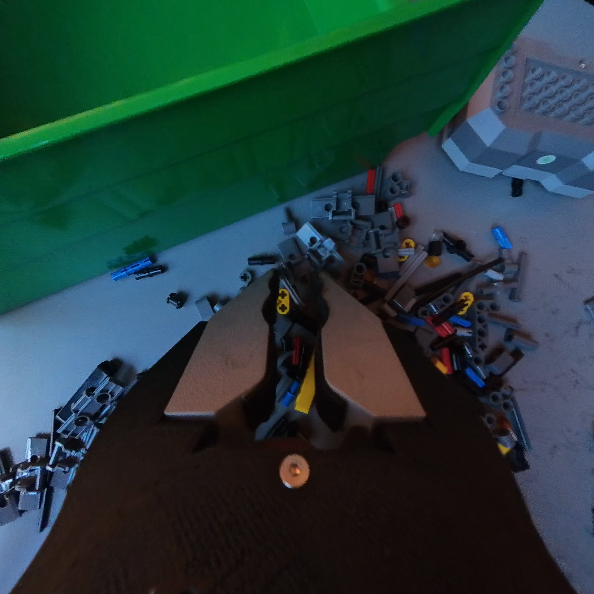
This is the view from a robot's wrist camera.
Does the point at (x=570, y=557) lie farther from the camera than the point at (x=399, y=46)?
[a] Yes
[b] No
a
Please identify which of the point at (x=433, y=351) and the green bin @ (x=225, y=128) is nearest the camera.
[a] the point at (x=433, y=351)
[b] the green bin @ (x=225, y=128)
b
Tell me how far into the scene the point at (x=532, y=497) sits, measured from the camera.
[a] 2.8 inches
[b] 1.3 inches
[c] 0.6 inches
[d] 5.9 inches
d
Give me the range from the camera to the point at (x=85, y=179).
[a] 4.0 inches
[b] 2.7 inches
b
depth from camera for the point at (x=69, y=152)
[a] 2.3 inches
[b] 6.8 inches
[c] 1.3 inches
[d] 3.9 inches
a
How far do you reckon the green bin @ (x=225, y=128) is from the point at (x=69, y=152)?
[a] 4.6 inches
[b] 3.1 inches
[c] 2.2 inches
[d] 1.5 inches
d
